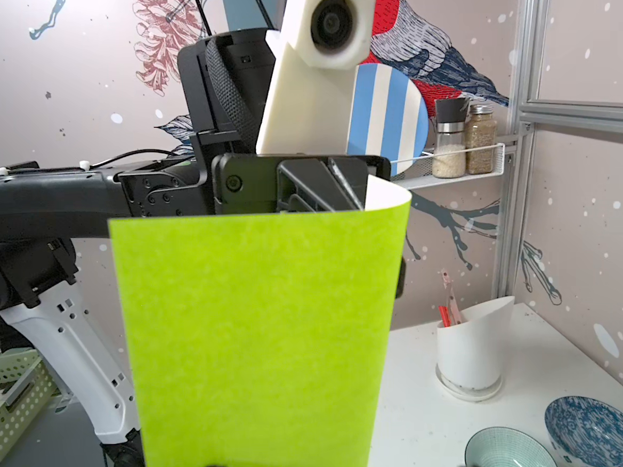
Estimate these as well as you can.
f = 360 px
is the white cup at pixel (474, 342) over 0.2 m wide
No.

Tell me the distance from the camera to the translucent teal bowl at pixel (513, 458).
0.502 m.

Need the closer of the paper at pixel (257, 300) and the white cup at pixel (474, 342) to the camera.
The paper.

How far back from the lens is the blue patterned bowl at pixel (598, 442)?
0.530 m.

